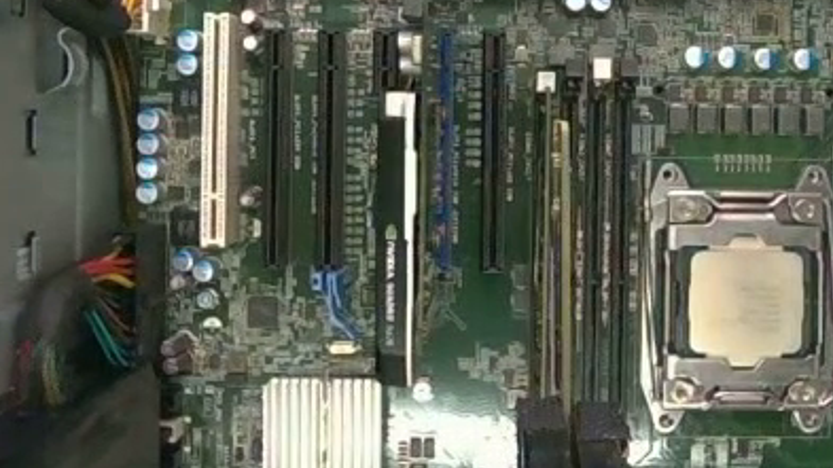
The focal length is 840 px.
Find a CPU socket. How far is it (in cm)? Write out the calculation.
Pixel: (740, 314)
Edges: (743, 189), (743, 409)
Size in the image = 409 - 189 = 220 px
Actual size ≈ 8.4 cm
Depth = focal length * actual size / size in the image = 840 * 8.4 / 220 = 32.1 cm
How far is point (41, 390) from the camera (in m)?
0.248
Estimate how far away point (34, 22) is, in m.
0.261
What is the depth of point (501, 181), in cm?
31.8
